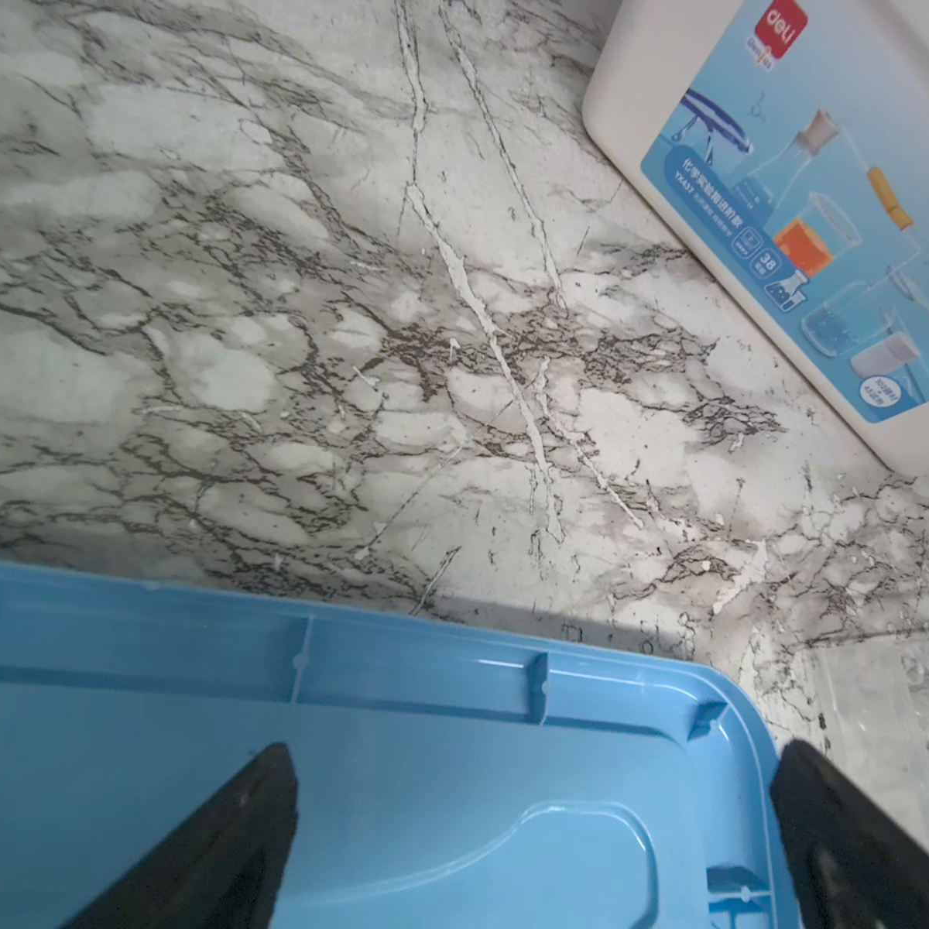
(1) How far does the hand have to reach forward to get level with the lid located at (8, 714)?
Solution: 0.9 inches
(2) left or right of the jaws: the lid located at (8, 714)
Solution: left
